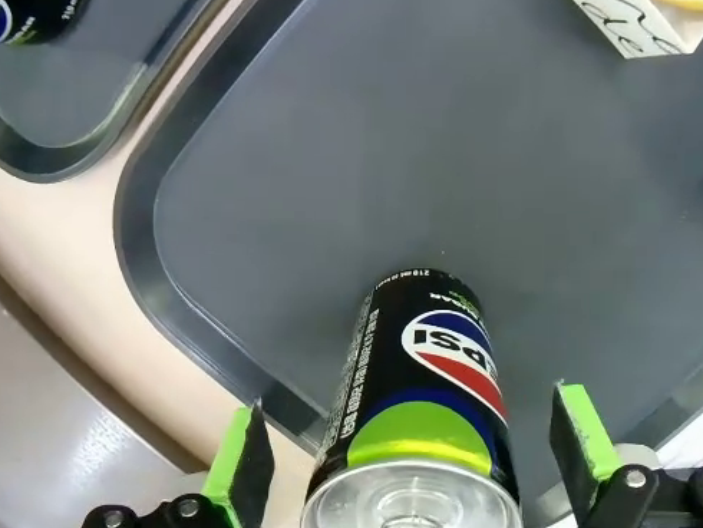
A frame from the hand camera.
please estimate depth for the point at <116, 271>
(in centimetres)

22.7 centimetres

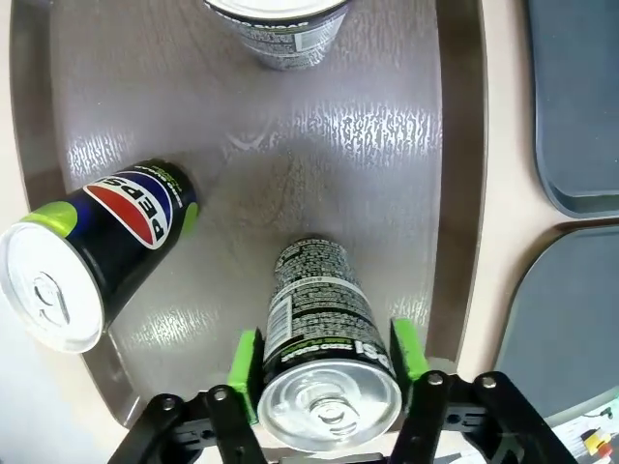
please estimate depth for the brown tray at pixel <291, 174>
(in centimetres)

19.9 centimetres

